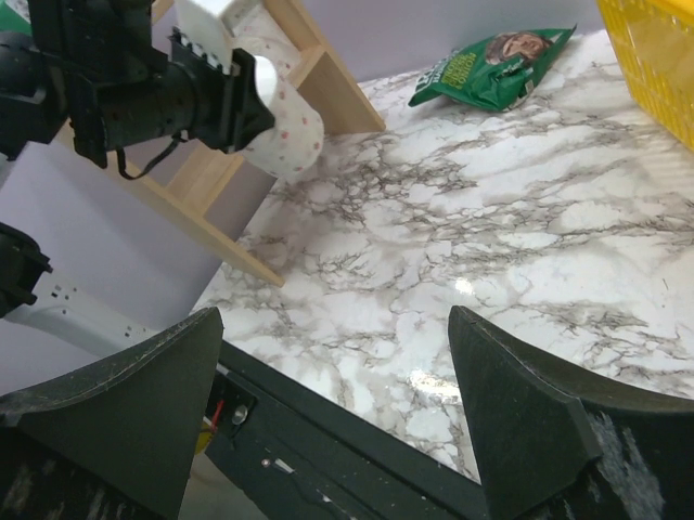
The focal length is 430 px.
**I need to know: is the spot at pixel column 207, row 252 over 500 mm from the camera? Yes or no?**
Yes.

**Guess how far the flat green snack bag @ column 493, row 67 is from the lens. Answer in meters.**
0.705 m.

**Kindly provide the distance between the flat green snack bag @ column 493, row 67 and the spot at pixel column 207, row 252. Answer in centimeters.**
70.3 cm.

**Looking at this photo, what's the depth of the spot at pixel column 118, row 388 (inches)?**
3.3 in.

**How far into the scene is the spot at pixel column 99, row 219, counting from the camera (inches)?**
32.0 in.

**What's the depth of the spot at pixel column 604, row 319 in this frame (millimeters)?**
438 mm.

